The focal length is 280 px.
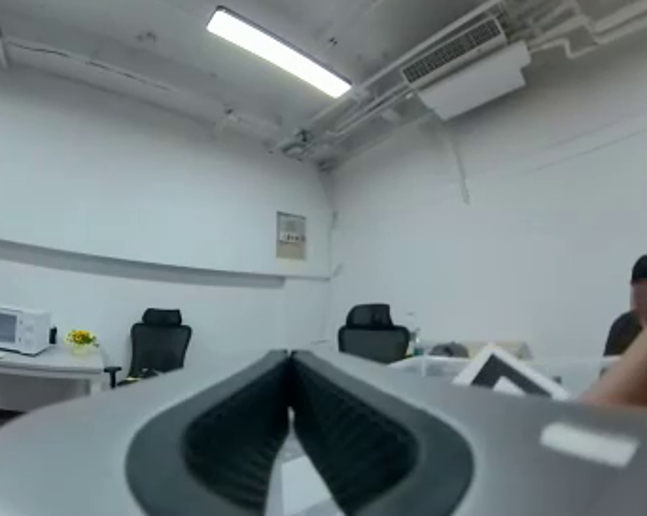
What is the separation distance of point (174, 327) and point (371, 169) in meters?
2.817

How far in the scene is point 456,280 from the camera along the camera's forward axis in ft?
8.765

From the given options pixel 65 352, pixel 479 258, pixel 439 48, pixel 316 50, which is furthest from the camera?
pixel 479 258

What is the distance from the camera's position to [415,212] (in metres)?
3.016

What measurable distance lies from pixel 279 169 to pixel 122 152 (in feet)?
5.998

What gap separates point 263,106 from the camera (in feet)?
8.929

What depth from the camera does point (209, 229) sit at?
269.3cm

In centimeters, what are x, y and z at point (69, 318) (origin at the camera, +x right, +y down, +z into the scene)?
(-203.4, 58.5, 180.6)

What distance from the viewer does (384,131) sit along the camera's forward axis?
10.795 ft

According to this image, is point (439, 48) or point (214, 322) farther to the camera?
point (214, 322)

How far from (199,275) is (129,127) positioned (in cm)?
162.5

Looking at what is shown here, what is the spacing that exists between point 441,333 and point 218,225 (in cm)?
245.0

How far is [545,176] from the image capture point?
2148mm

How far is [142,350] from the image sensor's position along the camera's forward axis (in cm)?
204.7

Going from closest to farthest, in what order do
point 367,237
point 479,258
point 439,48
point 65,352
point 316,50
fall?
1. point 65,352
2. point 439,48
3. point 316,50
4. point 479,258
5. point 367,237

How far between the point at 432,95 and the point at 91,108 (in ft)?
10.372

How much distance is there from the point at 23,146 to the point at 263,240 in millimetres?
2546

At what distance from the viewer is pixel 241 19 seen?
52.42 inches

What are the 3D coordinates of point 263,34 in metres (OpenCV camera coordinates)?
(-0.353, -1.436, 1.461)

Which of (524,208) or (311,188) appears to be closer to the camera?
(524,208)

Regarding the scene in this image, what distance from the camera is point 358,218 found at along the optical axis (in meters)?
3.533

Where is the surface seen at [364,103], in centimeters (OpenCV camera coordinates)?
(47.2, -163.2, 275.4)

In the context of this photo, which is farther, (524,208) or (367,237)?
(367,237)
